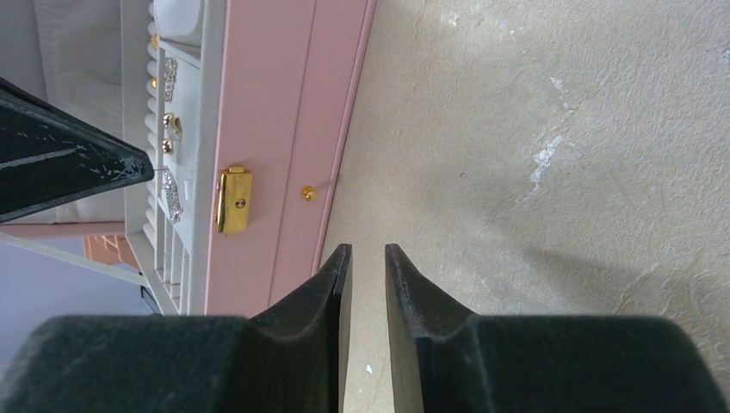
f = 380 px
Please verify whether the lens is less than 20 inches from pixel (449,201).

Yes

Report the depth value at pixel (170,186). Report lengths in inches. Just the number.

9.4

What's the camera depth reading for pixel (387,175), in inches? Just the number.

8.1

Looking at this photo, what's the depth of pixel (490,142), in inches? Just the number.

6.2

Which of pixel (669,146) and pixel (355,55) is at the front, depth-wise?

pixel (669,146)

